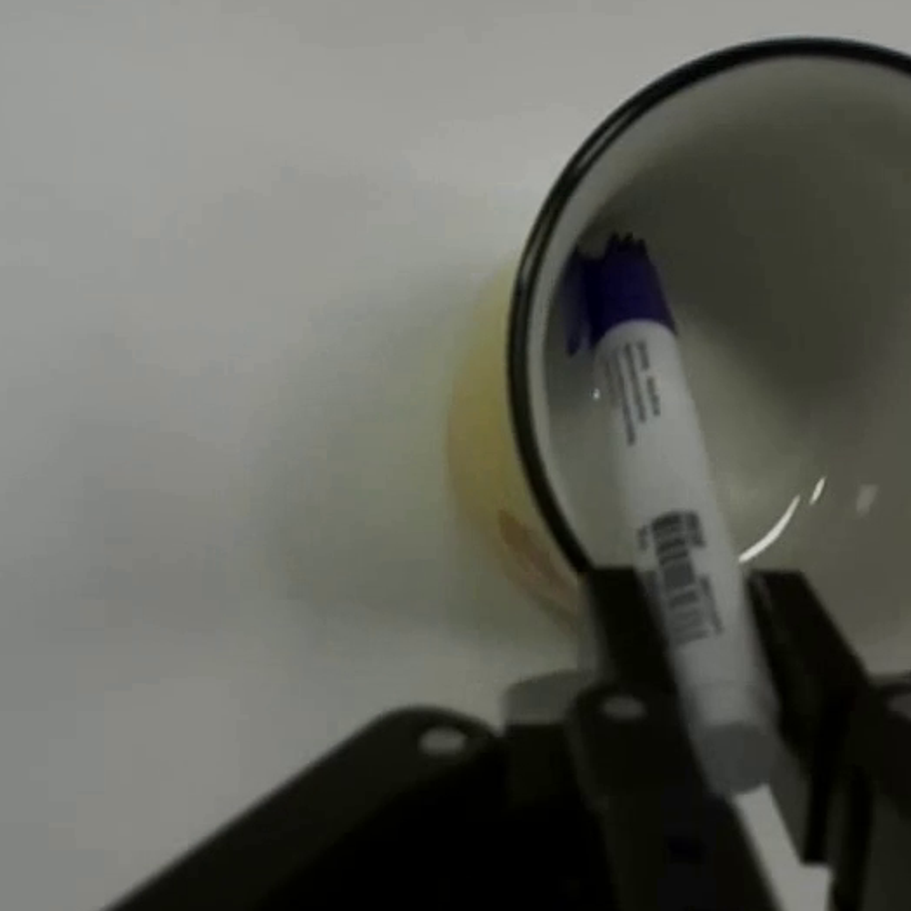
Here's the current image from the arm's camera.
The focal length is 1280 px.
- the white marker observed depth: 0.17 metres
